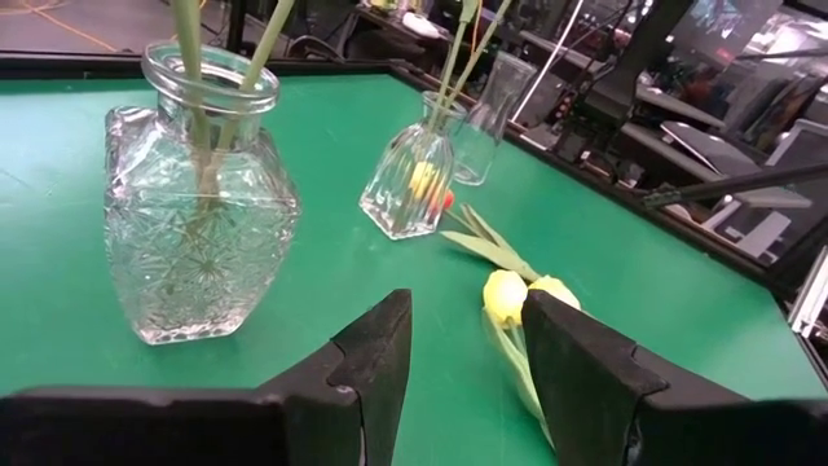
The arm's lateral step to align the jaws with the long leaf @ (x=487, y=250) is 4.9 cm to the right.
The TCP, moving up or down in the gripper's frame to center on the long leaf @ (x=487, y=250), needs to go 7.8 cm down.
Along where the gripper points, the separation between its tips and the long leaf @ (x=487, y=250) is 23.9 cm.
